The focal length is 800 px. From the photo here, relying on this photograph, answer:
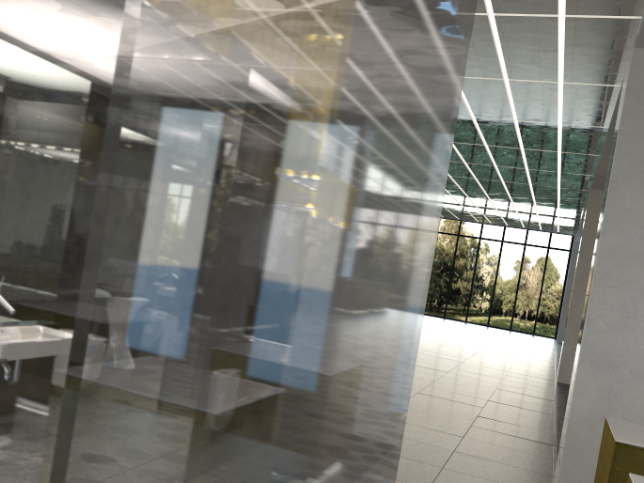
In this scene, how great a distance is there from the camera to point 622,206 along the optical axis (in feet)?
34.4

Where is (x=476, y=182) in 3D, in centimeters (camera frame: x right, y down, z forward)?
(543, -210, 3059)

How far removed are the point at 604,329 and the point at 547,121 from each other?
8.66m

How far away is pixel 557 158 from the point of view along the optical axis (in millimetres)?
23124

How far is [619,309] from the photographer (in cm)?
1042

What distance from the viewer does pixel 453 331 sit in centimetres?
3893

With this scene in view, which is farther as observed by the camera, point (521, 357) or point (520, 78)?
point (521, 357)

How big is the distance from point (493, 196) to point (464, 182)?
12.6 feet

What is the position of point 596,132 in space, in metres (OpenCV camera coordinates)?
(5.73, -2.32, 18.66)

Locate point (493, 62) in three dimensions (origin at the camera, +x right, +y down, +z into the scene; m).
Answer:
(2.74, -2.92, 14.00)

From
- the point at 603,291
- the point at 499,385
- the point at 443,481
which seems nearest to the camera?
the point at 443,481

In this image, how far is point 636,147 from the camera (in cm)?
1050

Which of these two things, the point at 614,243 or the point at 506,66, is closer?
the point at 614,243

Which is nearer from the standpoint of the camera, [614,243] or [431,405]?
[614,243]

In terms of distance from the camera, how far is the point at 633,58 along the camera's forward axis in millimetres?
10570

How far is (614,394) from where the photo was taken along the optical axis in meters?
10.4

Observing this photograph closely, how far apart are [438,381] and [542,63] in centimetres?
778

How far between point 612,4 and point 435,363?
44.3 feet

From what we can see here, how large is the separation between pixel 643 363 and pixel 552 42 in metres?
4.86

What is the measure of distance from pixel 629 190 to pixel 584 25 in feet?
8.35

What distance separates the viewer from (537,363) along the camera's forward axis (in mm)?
29004

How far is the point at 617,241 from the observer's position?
10.5m

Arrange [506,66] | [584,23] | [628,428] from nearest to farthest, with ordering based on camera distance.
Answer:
[628,428] < [584,23] < [506,66]
